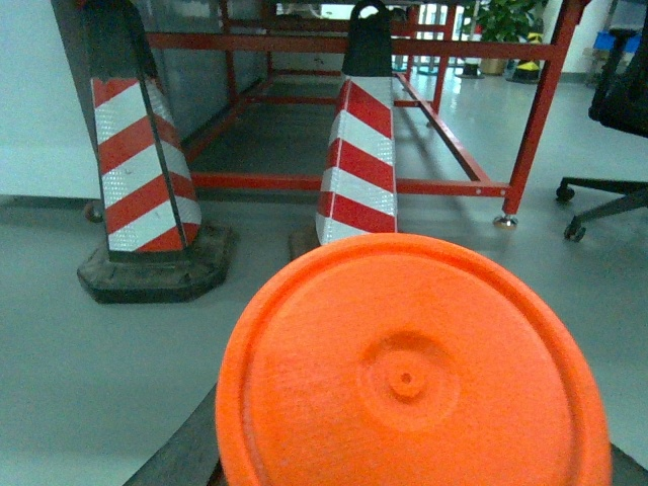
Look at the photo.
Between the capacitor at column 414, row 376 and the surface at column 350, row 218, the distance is 96 centimeters.
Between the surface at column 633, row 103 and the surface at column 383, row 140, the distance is 79 centimeters.
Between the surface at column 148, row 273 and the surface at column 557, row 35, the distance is 123 centimeters.
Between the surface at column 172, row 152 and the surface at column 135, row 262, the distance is 29 centimeters.
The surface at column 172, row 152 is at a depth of 97 centimeters.
